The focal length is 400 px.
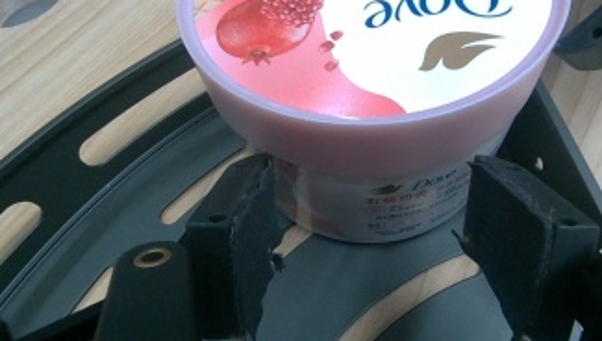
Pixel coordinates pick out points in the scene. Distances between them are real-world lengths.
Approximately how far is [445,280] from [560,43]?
8.2 cm

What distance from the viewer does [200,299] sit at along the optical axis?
75mm

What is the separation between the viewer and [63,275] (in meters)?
0.149

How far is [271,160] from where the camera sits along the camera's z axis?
0.092 metres

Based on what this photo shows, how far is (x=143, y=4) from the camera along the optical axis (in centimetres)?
22.7

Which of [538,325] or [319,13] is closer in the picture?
[538,325]

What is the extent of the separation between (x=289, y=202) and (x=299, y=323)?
42 mm

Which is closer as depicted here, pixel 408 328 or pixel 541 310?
pixel 541 310

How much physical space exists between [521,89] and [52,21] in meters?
0.242

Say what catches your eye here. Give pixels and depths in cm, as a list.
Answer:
- pink Dove tub (378, 34): 9.0 cm
- dark grey slotted tray (82, 193): 15.5 cm

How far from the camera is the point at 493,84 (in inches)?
3.15

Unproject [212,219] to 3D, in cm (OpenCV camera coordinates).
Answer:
(-1.6, 0.9, 7.4)

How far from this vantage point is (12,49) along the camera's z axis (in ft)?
0.730

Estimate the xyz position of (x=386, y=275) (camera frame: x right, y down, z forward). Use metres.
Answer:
(0.028, 0.035, 0.132)

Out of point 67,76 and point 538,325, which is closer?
point 538,325

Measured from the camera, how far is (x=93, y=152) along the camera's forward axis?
16.2cm

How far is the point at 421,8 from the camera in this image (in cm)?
9.2

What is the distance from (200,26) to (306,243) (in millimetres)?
78
